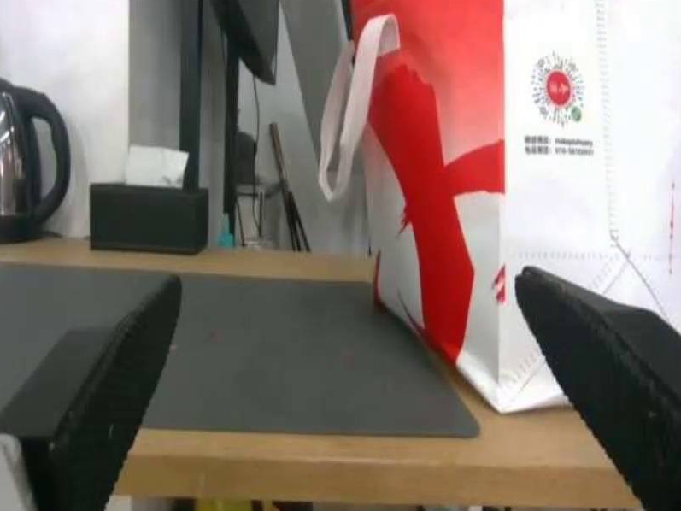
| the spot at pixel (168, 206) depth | 77.6 cm |
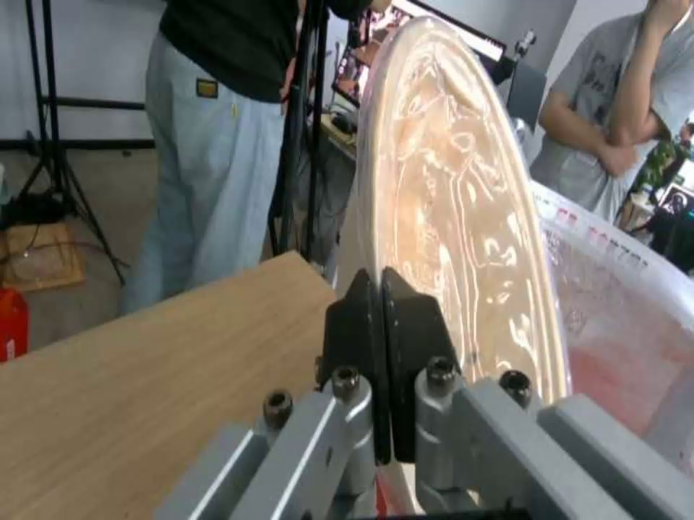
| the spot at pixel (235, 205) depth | 87.1 cm |
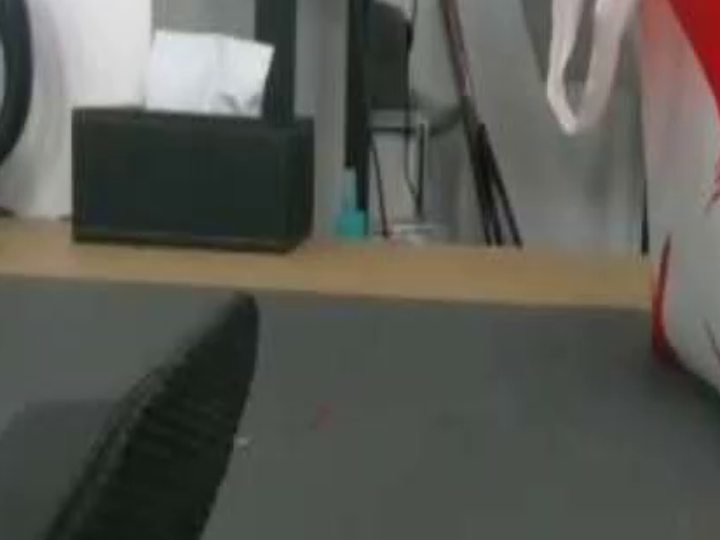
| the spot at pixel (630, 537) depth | 33.2 cm |
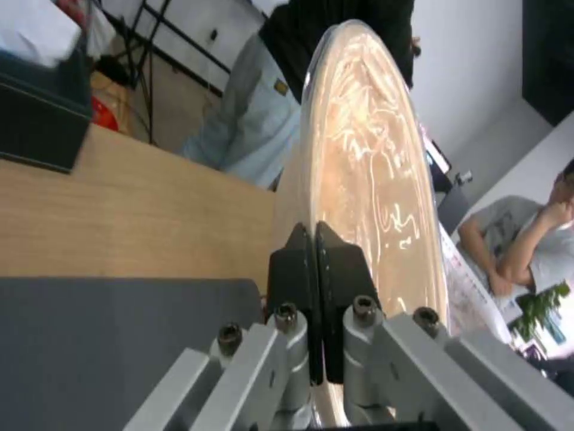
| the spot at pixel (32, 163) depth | 38.4 cm |
